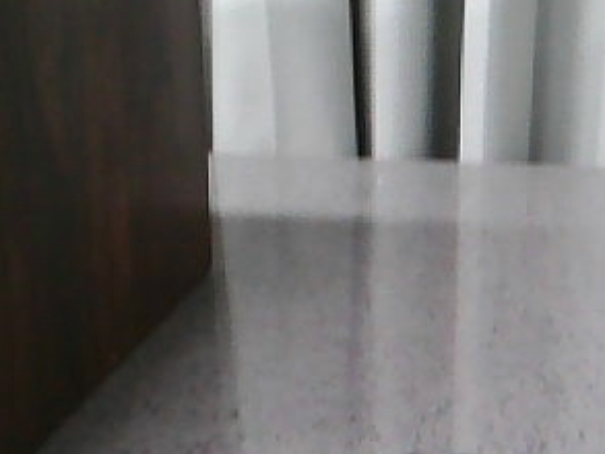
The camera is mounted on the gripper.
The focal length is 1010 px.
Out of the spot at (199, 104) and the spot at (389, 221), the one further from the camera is the spot at (389, 221).
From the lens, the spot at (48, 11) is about 34.8cm away.
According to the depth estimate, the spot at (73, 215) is 37.3cm from the camera.
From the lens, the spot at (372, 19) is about 73.1cm away.
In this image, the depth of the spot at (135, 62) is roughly 41.8cm.
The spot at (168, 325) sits 46.3cm from the camera.
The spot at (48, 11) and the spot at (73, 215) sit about 7.1cm from each other.
